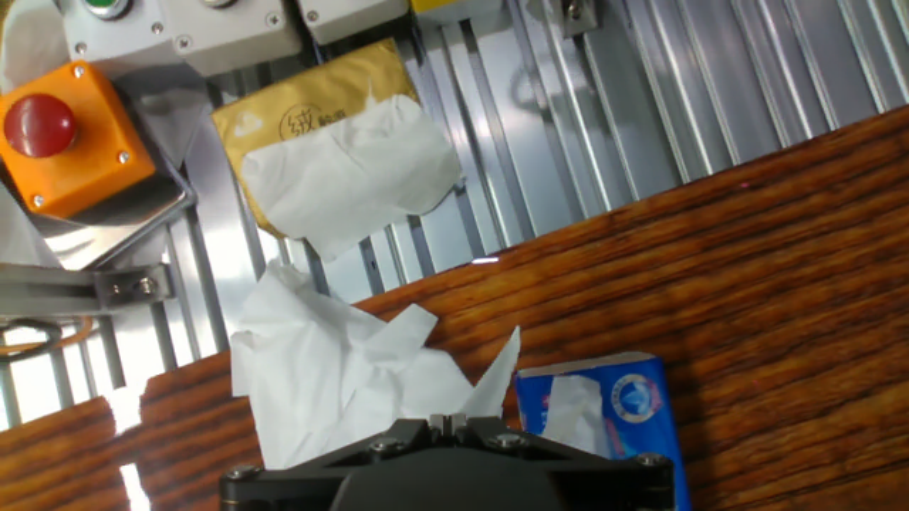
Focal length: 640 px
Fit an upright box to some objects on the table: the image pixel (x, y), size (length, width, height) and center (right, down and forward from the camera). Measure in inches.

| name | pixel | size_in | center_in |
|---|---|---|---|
| crumpled white tissue | [334, 186] | [5.2, 2.9, 2.5] | [-2.6, -2.1, 17.8] |
| crumpled white tissue | [318, 374] | [7.6, 5.2, 1.4] | [-2.6, 3.7, 17.7] |

